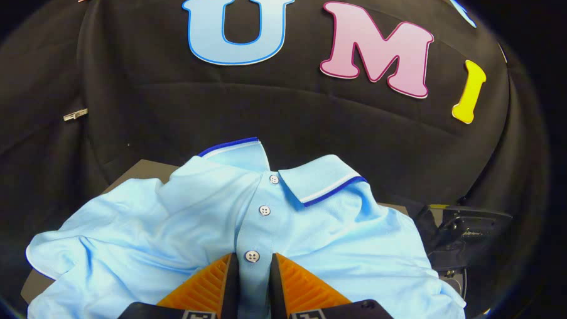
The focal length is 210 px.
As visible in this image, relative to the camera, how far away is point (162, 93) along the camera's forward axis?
0.597 m

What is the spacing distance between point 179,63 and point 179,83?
3.32 inches

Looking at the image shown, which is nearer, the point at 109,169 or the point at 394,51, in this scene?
the point at 394,51

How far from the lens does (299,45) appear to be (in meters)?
0.519

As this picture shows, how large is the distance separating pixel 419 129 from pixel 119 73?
1.128m

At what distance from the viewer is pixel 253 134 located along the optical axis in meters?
0.685

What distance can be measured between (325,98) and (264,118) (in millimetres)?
209

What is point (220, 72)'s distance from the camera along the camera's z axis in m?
0.564

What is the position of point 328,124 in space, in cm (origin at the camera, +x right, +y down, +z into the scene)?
(14.9, -13.4, 65.4)

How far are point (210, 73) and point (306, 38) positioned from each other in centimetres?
31.7

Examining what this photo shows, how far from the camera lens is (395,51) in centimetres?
49.0

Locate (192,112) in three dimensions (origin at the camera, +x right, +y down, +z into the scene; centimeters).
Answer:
(-30.5, -19.2, 64.3)

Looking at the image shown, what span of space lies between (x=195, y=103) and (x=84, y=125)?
0.546m

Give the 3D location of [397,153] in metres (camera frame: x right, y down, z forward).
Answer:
(0.427, -0.035, 0.684)

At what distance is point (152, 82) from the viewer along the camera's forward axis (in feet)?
1.864

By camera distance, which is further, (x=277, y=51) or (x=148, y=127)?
(x=148, y=127)

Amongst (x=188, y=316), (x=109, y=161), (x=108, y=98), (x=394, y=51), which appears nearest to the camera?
(x=188, y=316)

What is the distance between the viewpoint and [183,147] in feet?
2.371

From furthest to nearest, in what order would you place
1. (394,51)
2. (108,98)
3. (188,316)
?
(108,98)
(394,51)
(188,316)

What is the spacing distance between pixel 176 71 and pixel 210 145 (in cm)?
33.0

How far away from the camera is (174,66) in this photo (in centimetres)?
54.1

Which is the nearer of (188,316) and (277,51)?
(188,316)

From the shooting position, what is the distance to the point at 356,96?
0.596 metres
